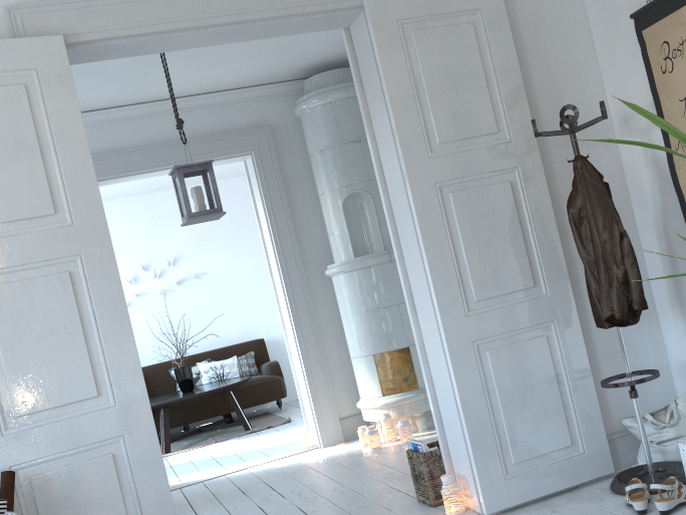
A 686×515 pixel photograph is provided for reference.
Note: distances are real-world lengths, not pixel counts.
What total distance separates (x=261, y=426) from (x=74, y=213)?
5.81m

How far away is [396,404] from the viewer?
6374 mm

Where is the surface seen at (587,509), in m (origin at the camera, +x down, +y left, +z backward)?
(1.05, -1.02, -3.63)

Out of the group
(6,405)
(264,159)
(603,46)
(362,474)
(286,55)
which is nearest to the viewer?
(6,405)

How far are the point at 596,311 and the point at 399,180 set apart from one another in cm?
104

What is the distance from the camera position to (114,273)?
11.6 feet

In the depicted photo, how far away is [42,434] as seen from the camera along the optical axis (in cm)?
334

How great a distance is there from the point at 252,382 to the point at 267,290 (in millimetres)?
1476

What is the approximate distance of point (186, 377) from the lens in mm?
9169

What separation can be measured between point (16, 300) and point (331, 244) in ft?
11.7

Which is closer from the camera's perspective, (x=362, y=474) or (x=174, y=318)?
(x=362, y=474)

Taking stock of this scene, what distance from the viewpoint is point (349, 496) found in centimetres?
492

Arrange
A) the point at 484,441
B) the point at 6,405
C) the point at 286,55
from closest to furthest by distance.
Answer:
the point at 6,405, the point at 484,441, the point at 286,55

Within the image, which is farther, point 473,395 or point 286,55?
point 286,55

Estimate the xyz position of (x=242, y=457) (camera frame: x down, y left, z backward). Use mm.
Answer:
(1640, 827, -7292)

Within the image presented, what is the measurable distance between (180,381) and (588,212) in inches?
246

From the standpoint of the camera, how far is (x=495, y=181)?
4.01 meters

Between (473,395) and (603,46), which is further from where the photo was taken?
(603,46)

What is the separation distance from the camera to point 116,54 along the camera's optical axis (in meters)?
3.85

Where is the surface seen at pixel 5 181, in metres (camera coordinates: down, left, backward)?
(-0.28, 1.27, -3.41)

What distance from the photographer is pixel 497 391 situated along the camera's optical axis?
3896 millimetres

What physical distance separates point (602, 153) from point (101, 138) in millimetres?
3853

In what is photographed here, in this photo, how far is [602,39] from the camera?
424 centimetres
